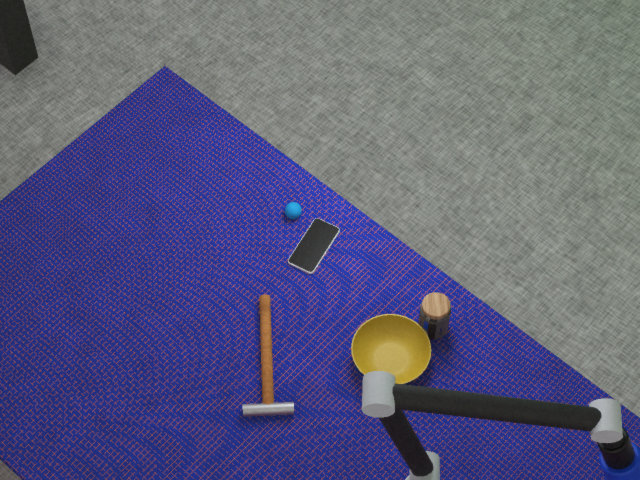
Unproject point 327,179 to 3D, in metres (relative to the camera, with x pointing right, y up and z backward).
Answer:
(0.023, 0.189, -4.357)

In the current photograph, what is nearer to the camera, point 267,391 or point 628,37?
point 267,391

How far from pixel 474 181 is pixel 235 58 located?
903 millimetres

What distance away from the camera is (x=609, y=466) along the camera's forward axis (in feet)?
8.908

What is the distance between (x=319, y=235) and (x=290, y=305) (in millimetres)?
193

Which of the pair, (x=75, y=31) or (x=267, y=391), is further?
(x=75, y=31)

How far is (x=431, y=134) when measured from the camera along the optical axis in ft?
14.599

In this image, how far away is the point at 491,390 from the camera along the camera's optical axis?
120.29 inches

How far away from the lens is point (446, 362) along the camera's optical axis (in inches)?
121.69

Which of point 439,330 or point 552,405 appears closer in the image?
point 552,405

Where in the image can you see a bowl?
[391,347]

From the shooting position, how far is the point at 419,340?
10.144 feet

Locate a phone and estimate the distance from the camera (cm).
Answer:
[313, 246], 323.8 cm

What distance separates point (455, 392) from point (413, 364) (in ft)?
1.754

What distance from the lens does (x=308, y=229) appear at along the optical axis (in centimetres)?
326.2

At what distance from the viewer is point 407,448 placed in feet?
8.767

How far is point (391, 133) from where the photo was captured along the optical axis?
445.1cm

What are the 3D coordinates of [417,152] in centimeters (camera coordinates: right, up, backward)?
(30.8, 27.6, -441.3)

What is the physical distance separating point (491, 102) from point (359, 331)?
64.60 inches
